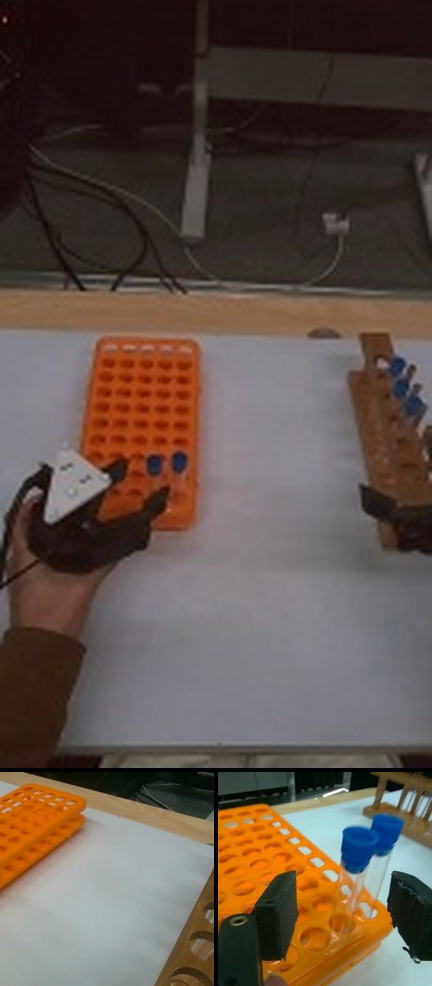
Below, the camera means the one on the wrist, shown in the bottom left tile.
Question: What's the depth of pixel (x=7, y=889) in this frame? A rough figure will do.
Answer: 31cm

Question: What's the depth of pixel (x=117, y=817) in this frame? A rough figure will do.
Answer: 44cm

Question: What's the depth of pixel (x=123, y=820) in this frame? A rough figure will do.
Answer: 43cm

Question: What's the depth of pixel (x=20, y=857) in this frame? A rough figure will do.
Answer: 32cm

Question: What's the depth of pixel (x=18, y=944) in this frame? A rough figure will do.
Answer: 25cm

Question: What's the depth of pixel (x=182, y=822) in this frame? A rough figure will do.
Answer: 47cm

